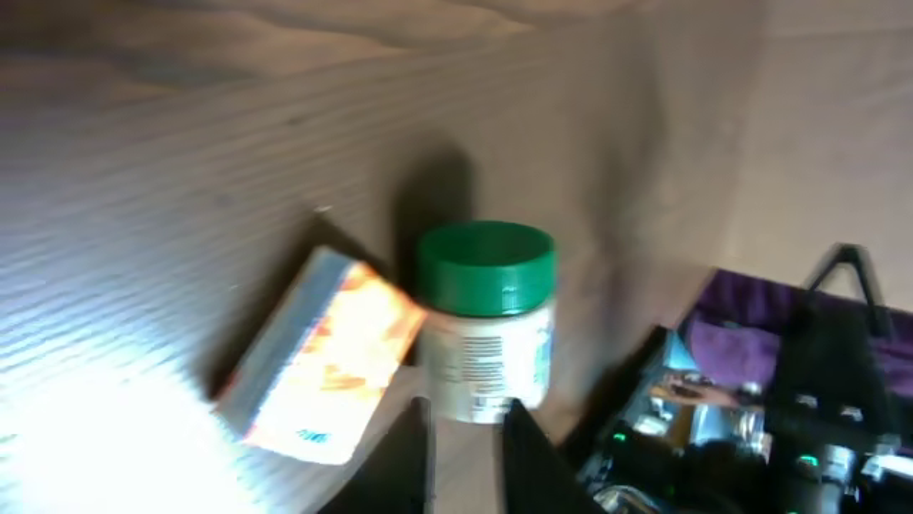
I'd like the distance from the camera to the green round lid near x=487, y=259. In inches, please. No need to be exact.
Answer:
8 inches.
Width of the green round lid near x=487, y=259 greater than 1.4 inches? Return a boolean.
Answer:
True
